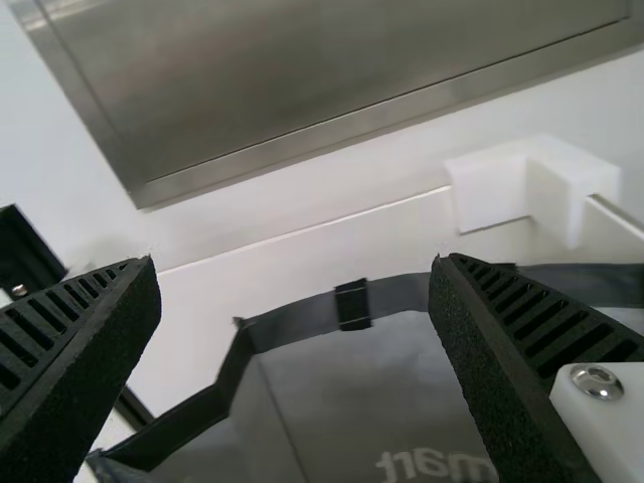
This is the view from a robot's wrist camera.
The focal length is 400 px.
How far apart, point to point, are the surface at x=84, y=64 and the surface at x=187, y=63? A rough figure will do. About 11 centimetres apart.
Can you tell how far the surface at x=84, y=64 is from the camera? A rough figure will do. Roughly 44 centimetres from the viewpoint.
If you measured straight from the surface at x=588, y=23 to the surface at x=612, y=302 with a ruler, what would you get? A rough figure will do. That's roughly 36 centimetres.
Please tell me the depth of the surface at x=187, y=63 as seen from the camera. A rough figure will do. Looks like 44 centimetres.
Quick one: the surface at x=227, y=284 or the surface at x=40, y=435, which is farther out from the camera? The more distant is the surface at x=227, y=284.
Is the surface at x=612, y=302 located more distant from the camera compared to the surface at x=214, y=334? Reply YES or NO. NO
Please determine how far apart the surface at x=227, y=284 and the surface at x=214, y=334 are. A rough figure will do. ~7 centimetres
How far away from the viewer does the surface at x=588, y=23 sit? A rough figure will do. It's about 45 centimetres away.
